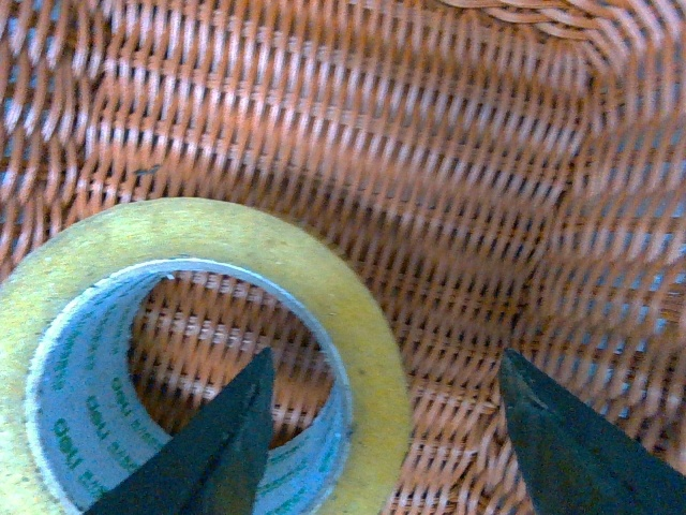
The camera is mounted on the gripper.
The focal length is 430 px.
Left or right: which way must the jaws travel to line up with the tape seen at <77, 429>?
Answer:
left
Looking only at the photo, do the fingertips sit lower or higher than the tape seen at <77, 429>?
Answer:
higher
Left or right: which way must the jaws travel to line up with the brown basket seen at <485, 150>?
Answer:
right
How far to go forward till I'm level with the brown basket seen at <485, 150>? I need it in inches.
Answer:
3 inches
